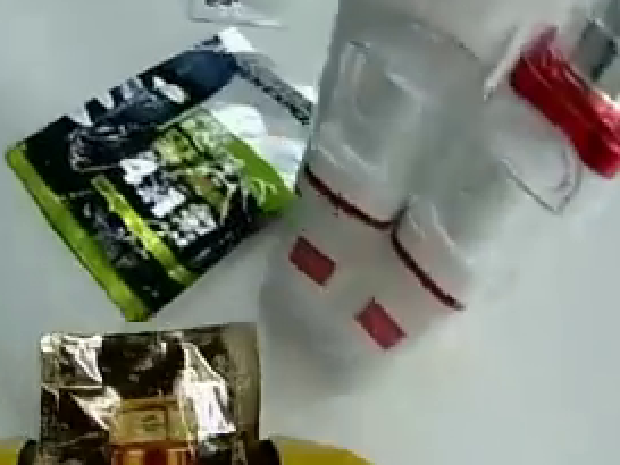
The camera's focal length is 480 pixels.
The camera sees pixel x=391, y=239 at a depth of 123 millimetres.
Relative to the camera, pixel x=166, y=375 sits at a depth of 119 millimetres.
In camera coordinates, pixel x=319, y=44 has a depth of 297 millimetres.
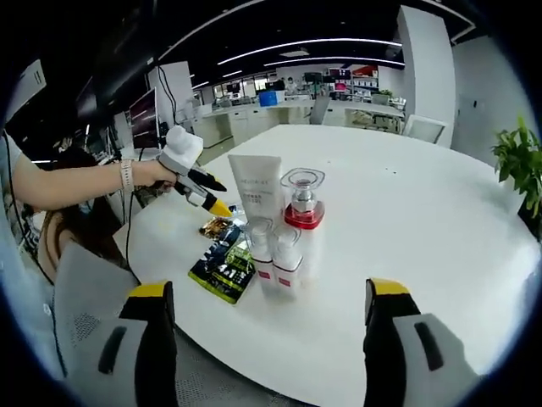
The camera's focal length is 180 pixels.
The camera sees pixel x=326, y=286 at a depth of 231 millimetres.
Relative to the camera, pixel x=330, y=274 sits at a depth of 245 millimetres.
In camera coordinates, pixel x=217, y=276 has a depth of 268 millimetres.
